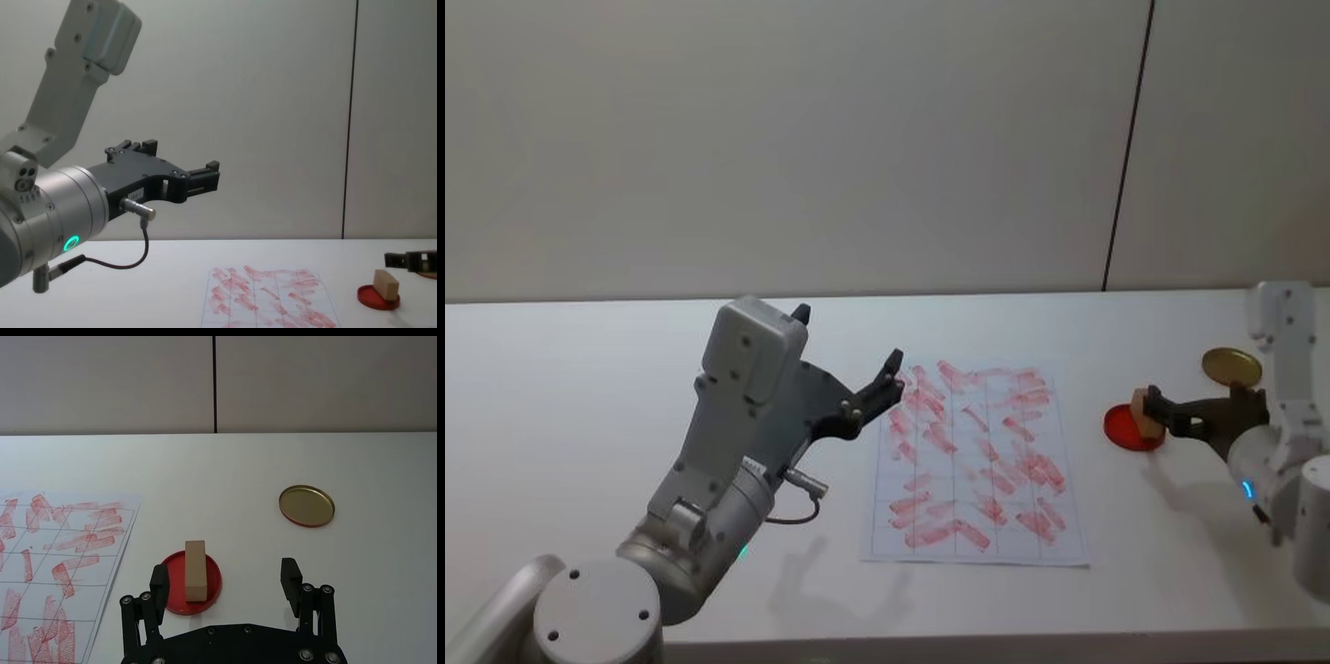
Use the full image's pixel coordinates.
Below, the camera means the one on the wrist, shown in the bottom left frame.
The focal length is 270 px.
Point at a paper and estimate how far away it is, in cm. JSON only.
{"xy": [61, 561], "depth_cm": 27.5}
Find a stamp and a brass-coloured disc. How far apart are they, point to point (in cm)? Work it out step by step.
Stamp: pixel (196, 571), depth ≈ 22.3 cm
Brass-coloured disc: pixel (307, 506), depth ≈ 32.8 cm
Difference in the image plane ≈ 13.6 cm
Depth difference = 32.8 - 22.3 = 10.5 cm
Total distance = √(difference in the image plane² + depth difference²) = √(13.6² + 10.5²) = 17.2 cm
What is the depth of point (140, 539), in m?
0.295
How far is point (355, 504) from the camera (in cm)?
33.6
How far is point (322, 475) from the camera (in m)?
0.369
